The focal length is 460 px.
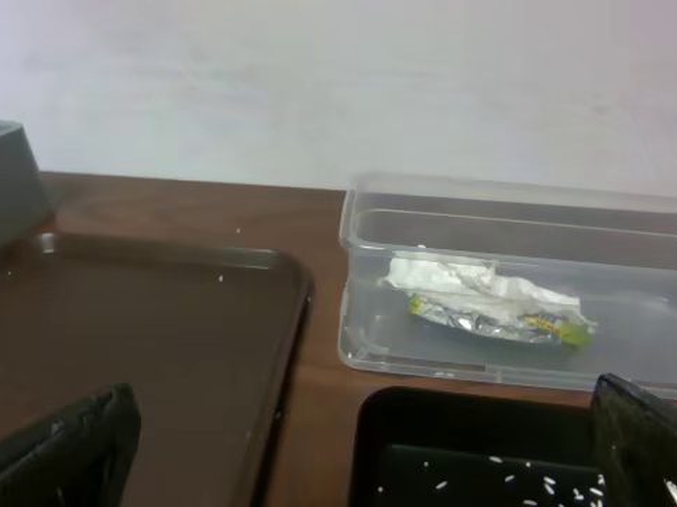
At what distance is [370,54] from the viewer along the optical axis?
0.520m

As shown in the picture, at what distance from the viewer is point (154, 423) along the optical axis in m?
0.291

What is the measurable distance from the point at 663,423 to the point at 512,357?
0.292 metres

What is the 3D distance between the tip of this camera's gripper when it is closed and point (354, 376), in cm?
24.4

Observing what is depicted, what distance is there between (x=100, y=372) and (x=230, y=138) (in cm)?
35.2

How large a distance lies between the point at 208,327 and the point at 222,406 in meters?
0.082

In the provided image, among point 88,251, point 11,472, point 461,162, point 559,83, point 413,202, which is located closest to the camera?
point 11,472

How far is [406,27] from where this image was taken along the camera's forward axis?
502 millimetres

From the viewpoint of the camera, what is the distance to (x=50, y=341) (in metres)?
0.349

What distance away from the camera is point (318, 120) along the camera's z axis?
565 millimetres

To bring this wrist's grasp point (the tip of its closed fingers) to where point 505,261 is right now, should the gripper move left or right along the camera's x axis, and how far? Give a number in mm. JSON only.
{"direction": "right", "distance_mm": 106}

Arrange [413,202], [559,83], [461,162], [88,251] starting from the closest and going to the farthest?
[413,202]
[88,251]
[559,83]
[461,162]

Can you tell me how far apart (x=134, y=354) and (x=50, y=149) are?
0.430 m

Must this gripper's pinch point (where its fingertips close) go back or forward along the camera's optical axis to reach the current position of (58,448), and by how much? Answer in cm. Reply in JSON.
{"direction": "back", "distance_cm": 2.2}

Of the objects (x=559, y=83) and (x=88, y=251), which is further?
(x=559, y=83)

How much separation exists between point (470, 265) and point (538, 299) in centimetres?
6.4

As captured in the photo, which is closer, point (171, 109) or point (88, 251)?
point (88, 251)

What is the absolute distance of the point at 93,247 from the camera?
18.20 inches

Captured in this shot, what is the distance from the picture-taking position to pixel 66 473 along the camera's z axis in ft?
0.250

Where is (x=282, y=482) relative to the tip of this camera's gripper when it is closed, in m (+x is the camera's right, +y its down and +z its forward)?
(-0.035, 0.096, 0.167)

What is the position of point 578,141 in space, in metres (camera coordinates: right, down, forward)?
(0.292, -0.136, 0.542)

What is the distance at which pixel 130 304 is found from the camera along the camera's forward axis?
39.1cm

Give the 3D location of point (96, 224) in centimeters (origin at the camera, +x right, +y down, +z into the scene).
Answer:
(-26.6, -3.2, 51.1)

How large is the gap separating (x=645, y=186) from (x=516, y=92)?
0.691 ft

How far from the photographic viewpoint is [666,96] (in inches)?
19.88

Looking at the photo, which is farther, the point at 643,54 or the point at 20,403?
the point at 643,54

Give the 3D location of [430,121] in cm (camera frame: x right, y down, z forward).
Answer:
(11.2, -16.0, 55.0)
